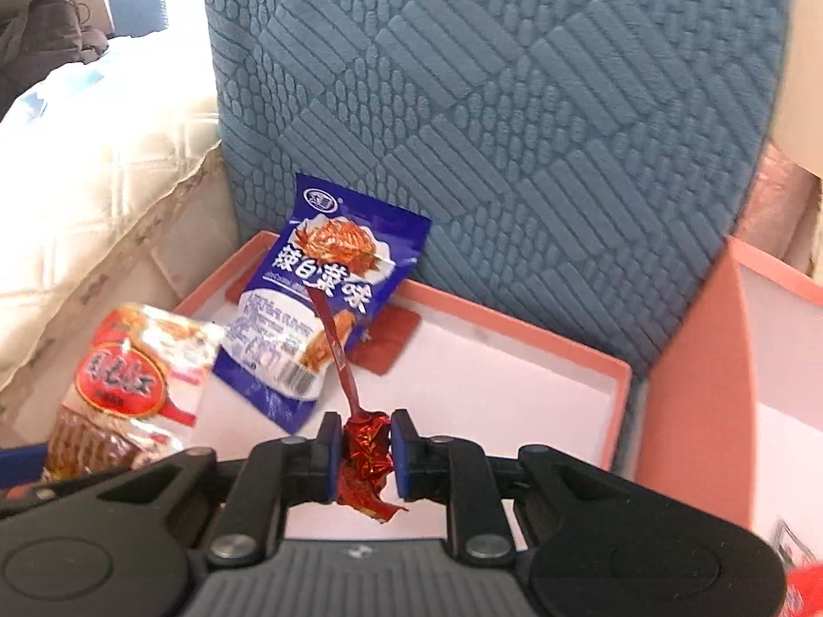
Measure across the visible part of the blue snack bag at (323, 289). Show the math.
Physical size: about 15.7 cm
Edge pixels: (266, 415), (367, 196)
Size in pixels = sqrt((367 - 266)^2 + (415 - 196)^2) = 241 px
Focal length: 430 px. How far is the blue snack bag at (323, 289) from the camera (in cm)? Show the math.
Depth = focal length * physical size / size in pixels = 430 * 15.7 / 241 = 28.0 cm
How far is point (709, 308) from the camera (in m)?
0.17
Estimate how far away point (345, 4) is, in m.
0.20
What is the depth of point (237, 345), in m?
0.27
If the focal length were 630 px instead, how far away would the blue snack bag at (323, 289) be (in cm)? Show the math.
Depth = focal length * physical size / size in pixels = 630 * 15.7 / 241 = 41.0 cm
